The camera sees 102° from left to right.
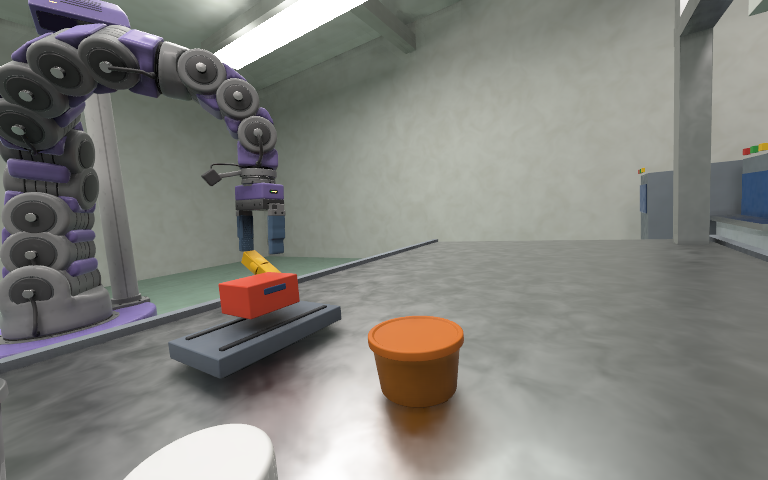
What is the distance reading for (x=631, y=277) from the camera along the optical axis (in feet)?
2.41

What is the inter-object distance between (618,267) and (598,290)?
10.48 inches

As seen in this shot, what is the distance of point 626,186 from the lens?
4745 mm

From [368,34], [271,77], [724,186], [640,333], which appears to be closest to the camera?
[640,333]

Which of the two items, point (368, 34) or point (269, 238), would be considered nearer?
point (269, 238)

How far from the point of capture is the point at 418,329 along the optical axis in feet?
1.17

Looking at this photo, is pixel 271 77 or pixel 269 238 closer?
pixel 269 238

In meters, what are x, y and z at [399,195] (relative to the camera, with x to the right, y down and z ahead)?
(0.339, -0.974, 6.891)

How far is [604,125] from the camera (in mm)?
4804

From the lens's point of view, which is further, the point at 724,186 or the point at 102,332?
the point at 724,186

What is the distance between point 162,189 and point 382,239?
204.71 inches

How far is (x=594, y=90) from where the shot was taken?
15.815ft

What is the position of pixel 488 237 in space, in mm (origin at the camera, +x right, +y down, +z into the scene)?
(1975, -47, 5951)

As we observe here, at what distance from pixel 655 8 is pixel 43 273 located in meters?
6.63

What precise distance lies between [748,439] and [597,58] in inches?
240.79

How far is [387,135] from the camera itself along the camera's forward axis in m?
6.88

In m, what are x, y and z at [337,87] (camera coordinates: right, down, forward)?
(-1.102, -3.615, 7.464)

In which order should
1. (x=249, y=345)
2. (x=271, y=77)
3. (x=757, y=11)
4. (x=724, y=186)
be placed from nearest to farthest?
(x=249, y=345) → (x=757, y=11) → (x=724, y=186) → (x=271, y=77)

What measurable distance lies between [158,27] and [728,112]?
29.953ft

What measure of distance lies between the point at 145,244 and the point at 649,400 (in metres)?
8.66

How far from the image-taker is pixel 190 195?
25.470ft

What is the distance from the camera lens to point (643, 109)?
453.9 centimetres

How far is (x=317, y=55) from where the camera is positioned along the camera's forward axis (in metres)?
7.30
